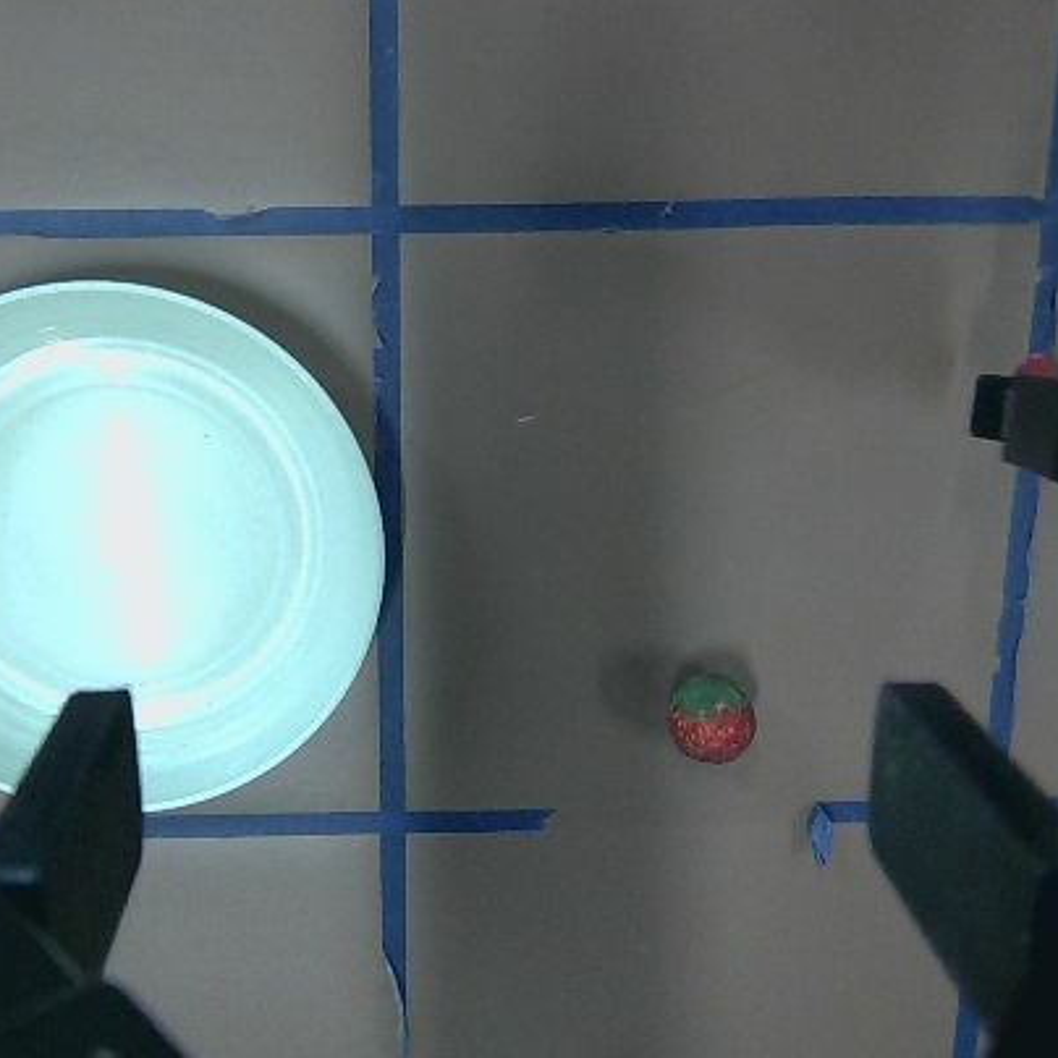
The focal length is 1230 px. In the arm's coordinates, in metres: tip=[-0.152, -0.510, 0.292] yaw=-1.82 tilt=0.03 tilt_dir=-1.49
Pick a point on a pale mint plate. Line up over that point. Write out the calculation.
Pale mint plate: pixel (92, 488)
Spot straight below the gripper: (439, 375)
Gap right in the image ≈ -0.126 m
Gap up in the image ≈ -0.038 m
Image right, in the arm's axes = (cos(yaw), sin(yaw)) = (cos(-1.82), sin(-1.82)) = (-0.247, -0.969)
Image up, in the arm's axes = (-sin(yaw), cos(yaw)) = (0.969, -0.247)
Move = gap right × image right + gap up × image up = -0.126 × (-0.247, -0.969) + (-0.038) × (0.969, -0.247) = (-0.006, 0.131) m
New position = tip + move = (-0.152, -0.510) + (-0.006, 0.131) = (-0.158, -0.379) m
Length of the move = √((-0.006)² + 0.131²) = 0.131 m
Already lined up (within 0.02 m)? 0.131 ≥ 0.02, so no
